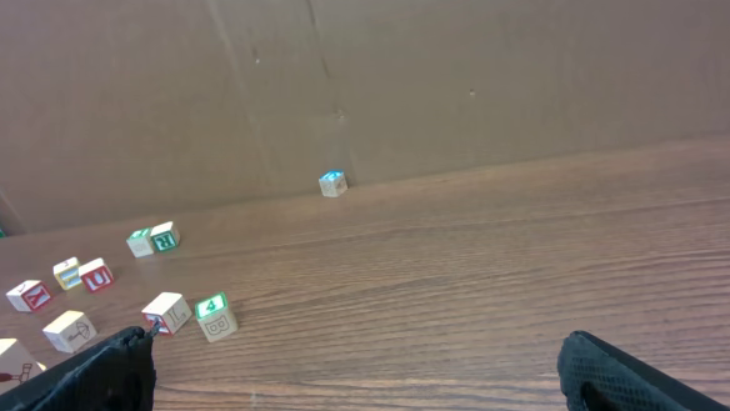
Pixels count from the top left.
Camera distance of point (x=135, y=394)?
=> 8.8 centimeters
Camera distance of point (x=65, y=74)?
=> 67.4 centimeters
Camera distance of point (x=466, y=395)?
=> 28.0 centimeters
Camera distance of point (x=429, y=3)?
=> 51.4 centimeters
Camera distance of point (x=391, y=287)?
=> 40.3 centimeters
